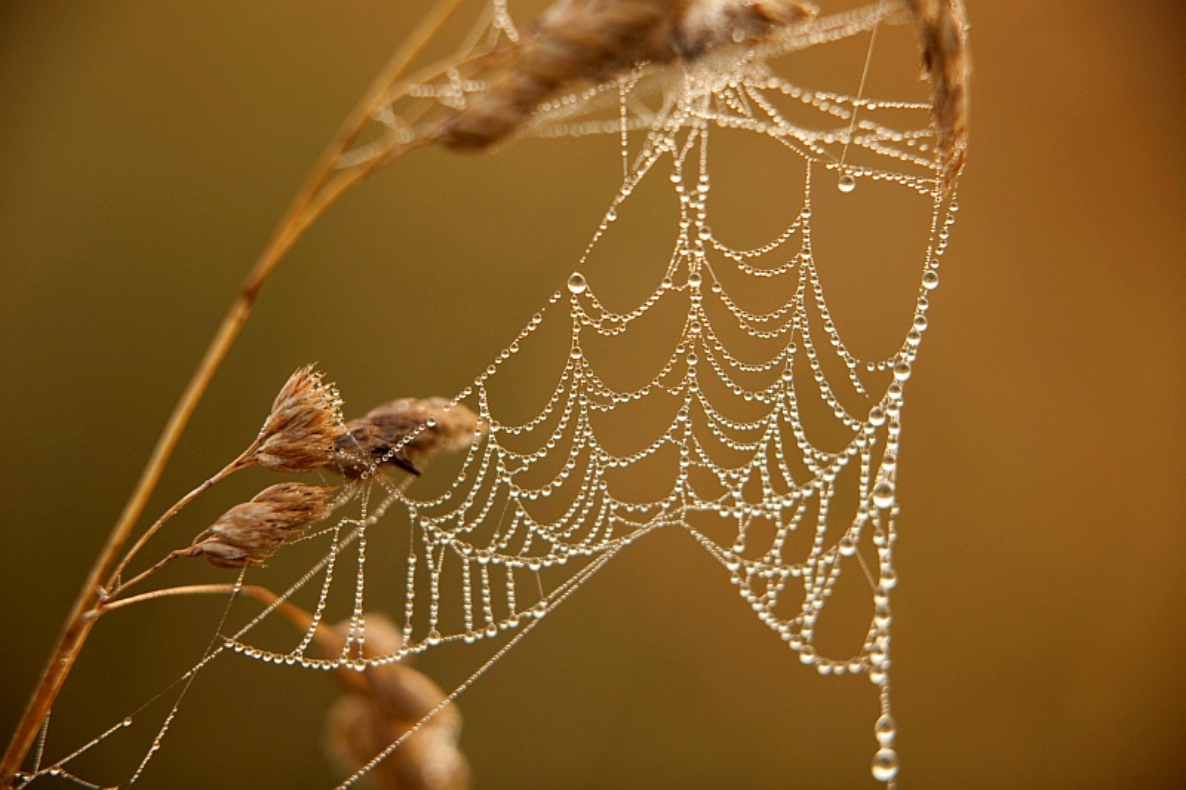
Operator: What's the real length of the dried plant husk seen at column 403, row 435, longest dimension? Use a full sentence.
Robot: In real life, the dried plant husk seen at column 403, row 435 is about 0.012 m long.
Operator: Width across the dried plant husk seen at column 403, row 435, please. Use a full sentence.
Robot: From the image, the width of the dried plant husk seen at column 403, row 435 is estimated at 0.006 m.
